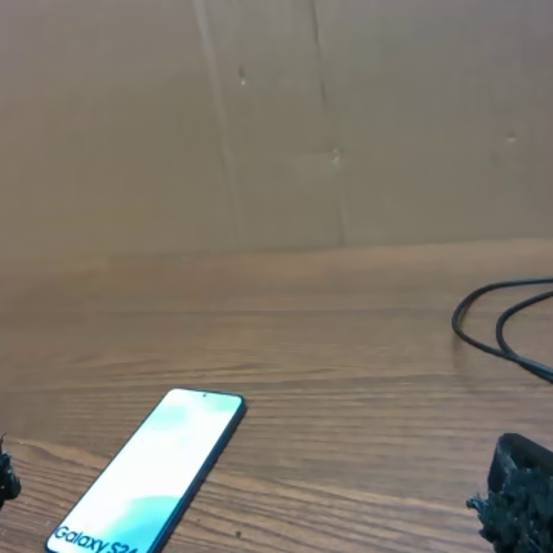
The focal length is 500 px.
(1) How far must the jaws travel forward to reach the level of the phone near (126, 513)? Reply in plain English.
Solution: That'd be 162 mm.
(2) Should the end effector go left or right so it's aligned with the phone near (126, 513)? Reply in plain English.
Solution: For the phone near (126, 513), it's left.
